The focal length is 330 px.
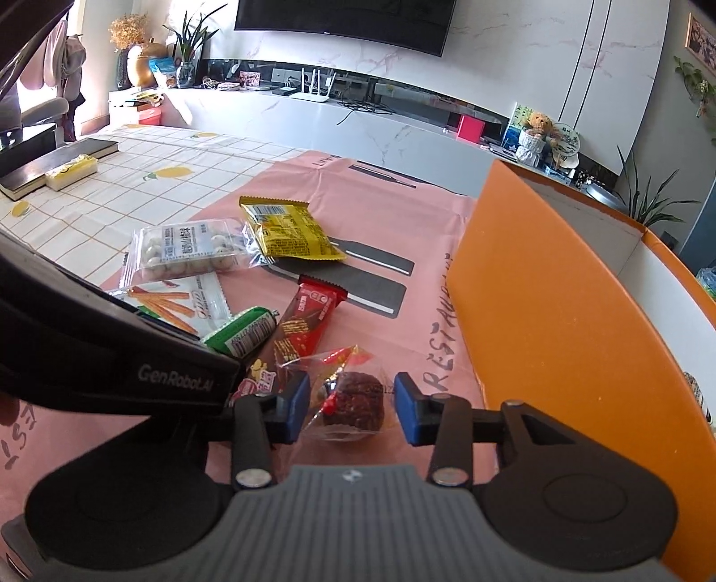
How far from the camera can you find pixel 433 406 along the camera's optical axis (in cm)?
10.5

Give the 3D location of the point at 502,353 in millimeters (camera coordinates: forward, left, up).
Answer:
(186, -89, -31)

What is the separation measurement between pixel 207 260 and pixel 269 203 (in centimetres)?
9.1

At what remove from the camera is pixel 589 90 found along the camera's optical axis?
118.9 cm

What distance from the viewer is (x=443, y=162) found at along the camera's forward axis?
1.507 m

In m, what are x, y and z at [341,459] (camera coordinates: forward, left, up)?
(0.151, 0.006, -0.077)

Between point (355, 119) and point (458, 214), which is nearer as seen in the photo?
point (458, 214)

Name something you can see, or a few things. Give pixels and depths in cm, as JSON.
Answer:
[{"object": "big black TV", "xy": [339, 17], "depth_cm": 129.0}]

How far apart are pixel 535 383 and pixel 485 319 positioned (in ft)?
0.226

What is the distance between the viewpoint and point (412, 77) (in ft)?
4.895

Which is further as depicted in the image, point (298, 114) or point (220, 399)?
point (298, 114)

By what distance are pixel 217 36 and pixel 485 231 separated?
233.7 cm

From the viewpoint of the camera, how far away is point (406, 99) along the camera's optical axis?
1.612m

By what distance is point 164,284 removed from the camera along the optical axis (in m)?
0.201

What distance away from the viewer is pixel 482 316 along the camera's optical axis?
21.6cm

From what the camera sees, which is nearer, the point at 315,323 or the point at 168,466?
the point at 168,466

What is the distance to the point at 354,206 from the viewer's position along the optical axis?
1.184ft

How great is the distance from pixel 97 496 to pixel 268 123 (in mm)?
1906
